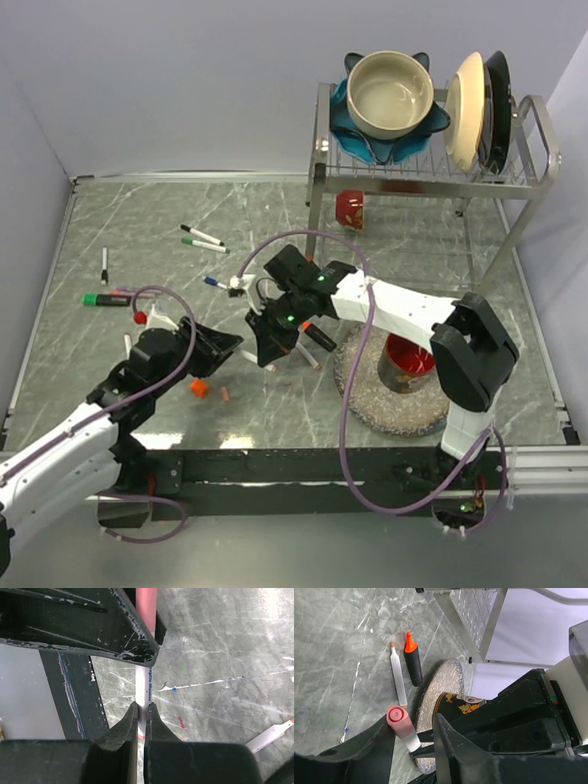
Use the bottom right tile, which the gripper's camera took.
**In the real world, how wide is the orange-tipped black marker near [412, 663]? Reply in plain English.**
I'd put it at 2.3 centimeters.

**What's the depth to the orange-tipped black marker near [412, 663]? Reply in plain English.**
32.7 centimeters from the camera.

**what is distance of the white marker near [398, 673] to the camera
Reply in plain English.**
The white marker near [398, 673] sits about 30.1 centimeters away.

